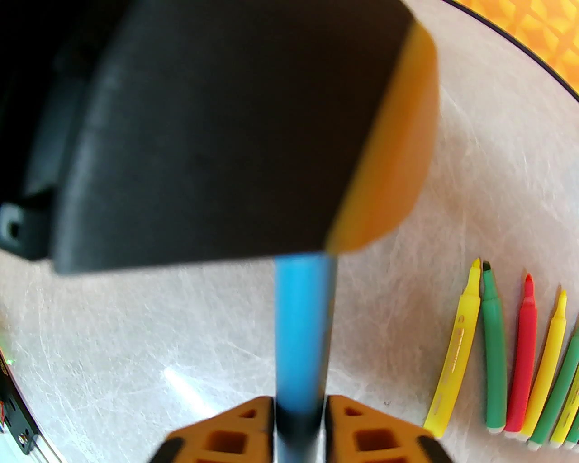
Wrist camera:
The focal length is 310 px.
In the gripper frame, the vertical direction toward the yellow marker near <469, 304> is down.
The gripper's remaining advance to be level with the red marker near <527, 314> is 0.062 meters.
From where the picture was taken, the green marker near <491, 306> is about 0.161 meters away.
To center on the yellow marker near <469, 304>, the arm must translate right.
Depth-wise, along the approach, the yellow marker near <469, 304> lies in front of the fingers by 0.071 meters.
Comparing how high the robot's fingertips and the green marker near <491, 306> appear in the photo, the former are lower.
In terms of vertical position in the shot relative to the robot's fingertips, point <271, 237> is further up.
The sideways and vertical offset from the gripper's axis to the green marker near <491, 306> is 0.127 meters right and 0.022 meters down.
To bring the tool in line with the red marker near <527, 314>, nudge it right.
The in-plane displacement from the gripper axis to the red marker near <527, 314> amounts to 0.163 meters right and 0.029 meters down.
